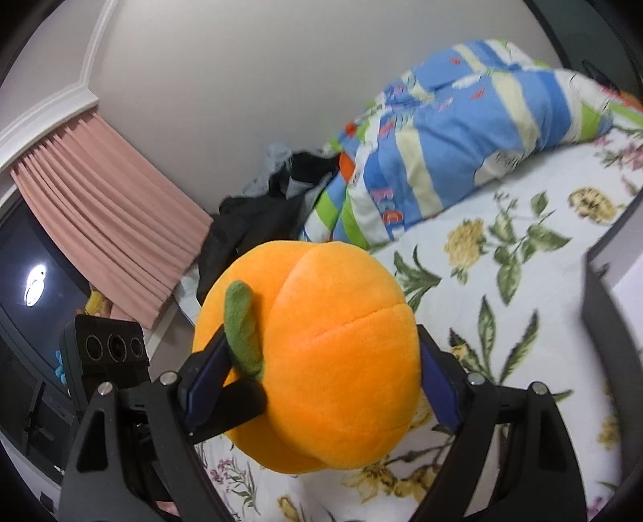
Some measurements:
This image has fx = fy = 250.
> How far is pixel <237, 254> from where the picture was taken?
65.8 centimeters
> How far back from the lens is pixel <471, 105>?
32.2 centimeters
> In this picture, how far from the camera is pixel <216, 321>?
11.5 centimeters
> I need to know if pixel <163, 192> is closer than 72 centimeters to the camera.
no
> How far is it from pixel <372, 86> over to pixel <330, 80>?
18.3 centimeters
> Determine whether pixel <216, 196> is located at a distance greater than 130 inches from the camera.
no
